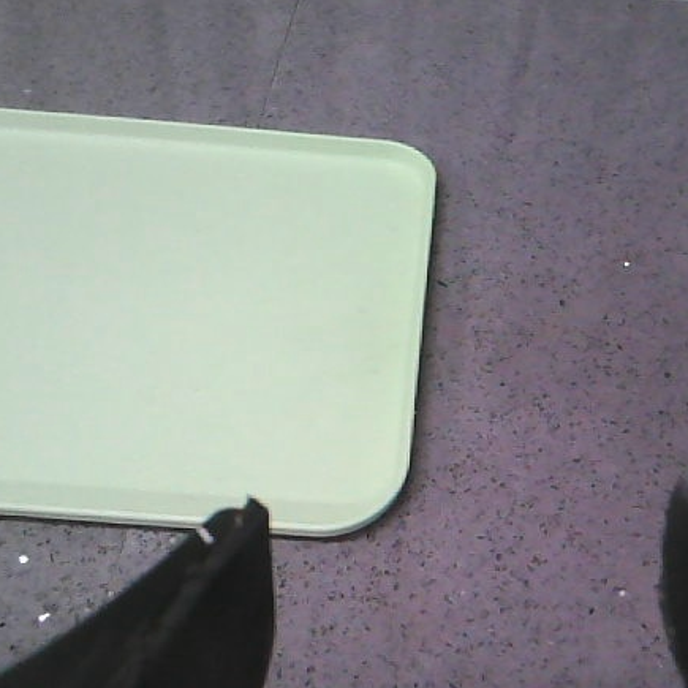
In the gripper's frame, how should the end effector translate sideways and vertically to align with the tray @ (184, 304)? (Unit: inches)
5.3in left; 1.9in down.
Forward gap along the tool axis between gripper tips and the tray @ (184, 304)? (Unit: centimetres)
27.5cm forward.
